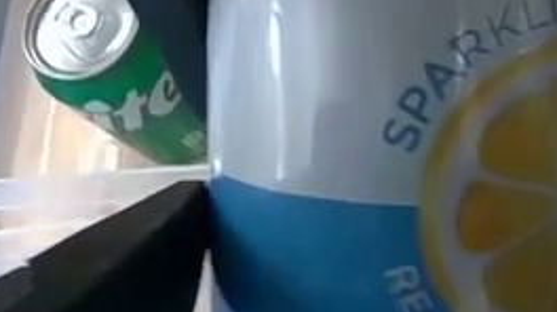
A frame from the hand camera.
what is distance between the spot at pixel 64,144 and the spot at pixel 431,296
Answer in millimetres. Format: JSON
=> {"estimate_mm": 366}
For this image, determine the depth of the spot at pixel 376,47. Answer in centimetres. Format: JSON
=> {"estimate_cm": 7.4}
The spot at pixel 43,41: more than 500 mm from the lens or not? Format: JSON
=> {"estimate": false}
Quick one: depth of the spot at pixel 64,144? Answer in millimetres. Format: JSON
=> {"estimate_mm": 416}
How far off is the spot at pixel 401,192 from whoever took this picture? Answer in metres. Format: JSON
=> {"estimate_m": 0.077}
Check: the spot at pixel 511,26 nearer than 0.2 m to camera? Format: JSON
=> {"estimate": true}
